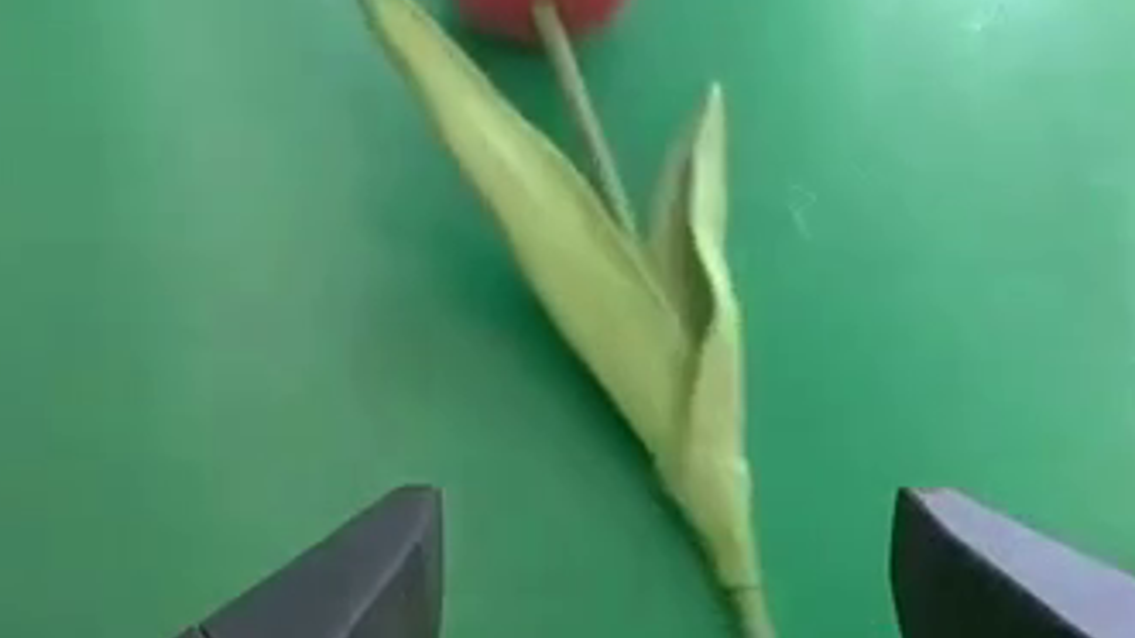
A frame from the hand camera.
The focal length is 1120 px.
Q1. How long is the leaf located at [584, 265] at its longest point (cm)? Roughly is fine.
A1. about 8 cm

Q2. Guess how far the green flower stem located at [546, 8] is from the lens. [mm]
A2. about 205 mm

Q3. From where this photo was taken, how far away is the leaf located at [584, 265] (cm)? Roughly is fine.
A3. about 18 cm

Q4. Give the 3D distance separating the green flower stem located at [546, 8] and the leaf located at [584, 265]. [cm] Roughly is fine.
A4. about 5 cm

